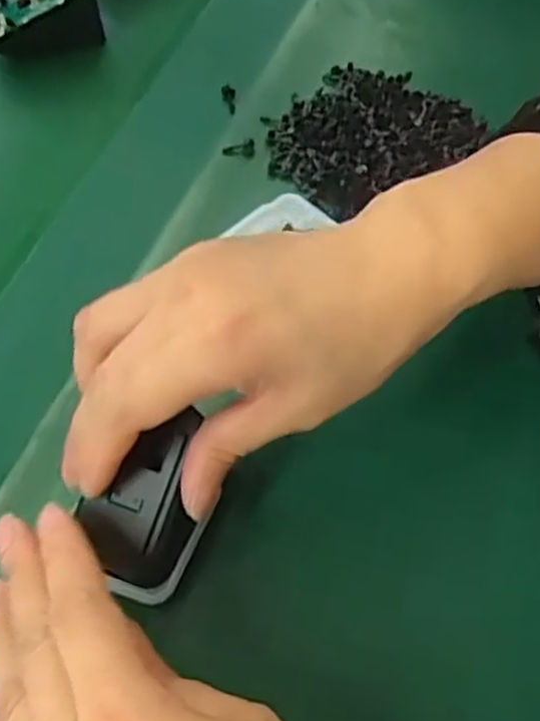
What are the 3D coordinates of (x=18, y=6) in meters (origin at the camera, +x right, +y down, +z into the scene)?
(-0.137, -0.193, 0.399)

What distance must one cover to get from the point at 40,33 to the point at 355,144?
185mm

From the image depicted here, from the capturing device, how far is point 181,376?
205 mm

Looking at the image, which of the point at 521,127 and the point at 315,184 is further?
the point at 315,184

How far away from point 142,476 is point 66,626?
0.067 m

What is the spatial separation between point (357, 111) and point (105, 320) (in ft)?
0.700

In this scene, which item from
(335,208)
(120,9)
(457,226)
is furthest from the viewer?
(120,9)

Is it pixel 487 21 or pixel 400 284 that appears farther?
pixel 487 21

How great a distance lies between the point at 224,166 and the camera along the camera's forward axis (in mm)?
372

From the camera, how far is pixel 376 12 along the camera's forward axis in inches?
17.51

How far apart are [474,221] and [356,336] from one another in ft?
0.189

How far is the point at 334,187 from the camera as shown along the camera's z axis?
1.194 ft

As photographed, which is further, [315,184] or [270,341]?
[315,184]

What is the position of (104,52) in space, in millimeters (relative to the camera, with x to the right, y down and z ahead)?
(-95, -178, 419)

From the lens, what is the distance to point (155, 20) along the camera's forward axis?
1.462 ft

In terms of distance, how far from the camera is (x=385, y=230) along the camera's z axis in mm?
226

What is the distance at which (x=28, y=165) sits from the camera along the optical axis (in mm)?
381

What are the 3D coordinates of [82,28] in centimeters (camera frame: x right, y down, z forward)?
(-10.4, -18.4, 40.4)

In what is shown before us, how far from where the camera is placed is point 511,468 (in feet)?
1.019

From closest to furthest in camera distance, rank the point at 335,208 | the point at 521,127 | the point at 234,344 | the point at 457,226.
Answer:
the point at 234,344 → the point at 457,226 → the point at 521,127 → the point at 335,208

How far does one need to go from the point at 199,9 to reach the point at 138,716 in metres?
0.429

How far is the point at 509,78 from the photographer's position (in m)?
0.449

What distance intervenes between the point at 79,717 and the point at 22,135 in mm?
316
